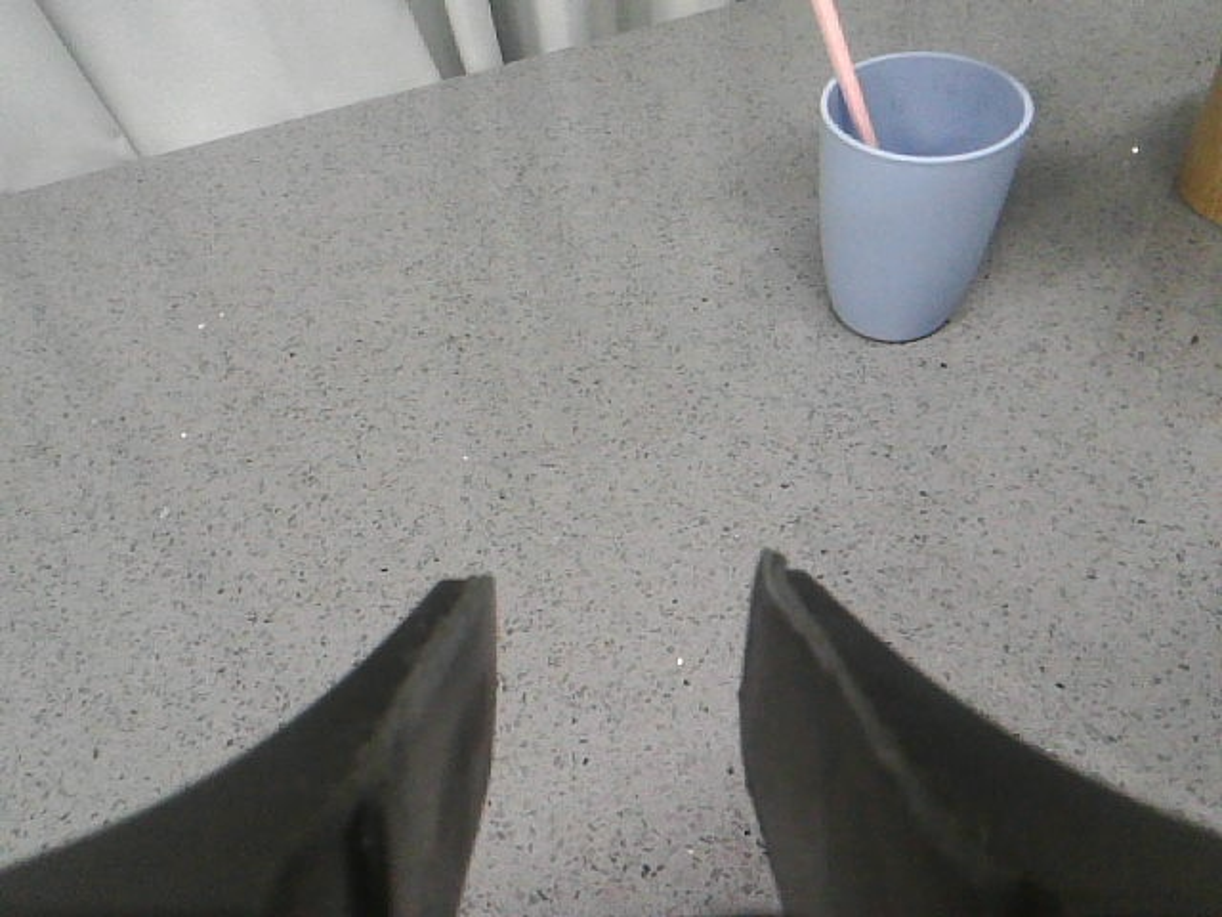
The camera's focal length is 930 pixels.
Let me know the depth of the blue cup at (x=909, y=209). I need it in centimeters. -> ~35.5 cm
How long is the blue cup at (x=909, y=209) in reality? I need it in centimeters. -> ~11.8 cm
Does the blue cup at (x=909, y=209) fit in 5.4 cm of space side to side? (Y/N) -> N
Depth reading at the pale pink chopstick at (x=854, y=106)? I need it in centimeters. -> ~37.7 cm
